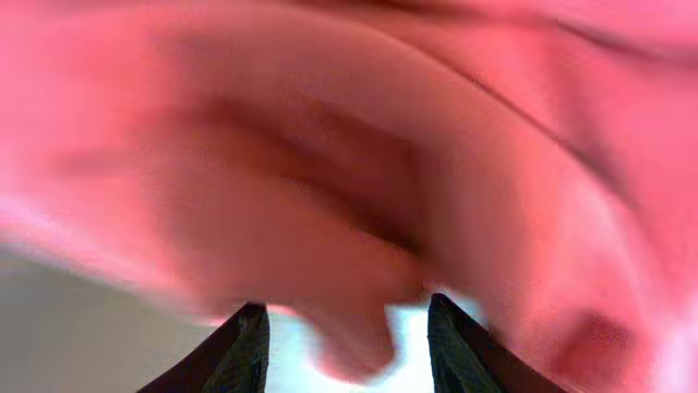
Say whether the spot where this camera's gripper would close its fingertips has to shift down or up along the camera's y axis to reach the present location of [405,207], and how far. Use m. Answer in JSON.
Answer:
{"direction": "up", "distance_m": 0.031}

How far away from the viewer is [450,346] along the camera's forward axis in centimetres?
7.5

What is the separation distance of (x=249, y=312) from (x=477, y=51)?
89 mm

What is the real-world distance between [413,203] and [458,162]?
1.7cm

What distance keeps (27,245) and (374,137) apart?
11.4 centimetres

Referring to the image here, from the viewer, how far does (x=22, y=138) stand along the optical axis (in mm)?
102

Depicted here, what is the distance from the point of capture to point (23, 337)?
0.116 metres

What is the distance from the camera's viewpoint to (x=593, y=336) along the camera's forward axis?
0.112 metres

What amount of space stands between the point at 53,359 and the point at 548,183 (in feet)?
0.545

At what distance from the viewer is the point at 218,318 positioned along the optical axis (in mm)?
110

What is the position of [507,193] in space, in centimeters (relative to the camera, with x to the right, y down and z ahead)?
(4.6, 0.0, 10.0)

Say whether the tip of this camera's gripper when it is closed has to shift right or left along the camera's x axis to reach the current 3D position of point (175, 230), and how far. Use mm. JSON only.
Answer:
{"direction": "left", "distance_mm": 51}

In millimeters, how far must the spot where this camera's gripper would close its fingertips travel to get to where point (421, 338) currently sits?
34

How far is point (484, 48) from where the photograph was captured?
95 millimetres

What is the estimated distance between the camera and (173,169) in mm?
104

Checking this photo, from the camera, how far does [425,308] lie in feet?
0.363

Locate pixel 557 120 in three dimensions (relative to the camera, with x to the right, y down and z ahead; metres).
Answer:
(0.059, -0.021, 0.098)

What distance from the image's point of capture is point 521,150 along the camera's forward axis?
3.89 inches

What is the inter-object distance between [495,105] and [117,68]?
0.349 feet

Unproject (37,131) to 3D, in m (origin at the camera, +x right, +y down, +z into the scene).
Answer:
(-0.090, -0.018, 0.102)

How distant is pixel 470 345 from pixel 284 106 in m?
0.075

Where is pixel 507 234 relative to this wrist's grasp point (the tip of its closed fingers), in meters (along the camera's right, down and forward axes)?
(0.047, -0.024, 0.007)
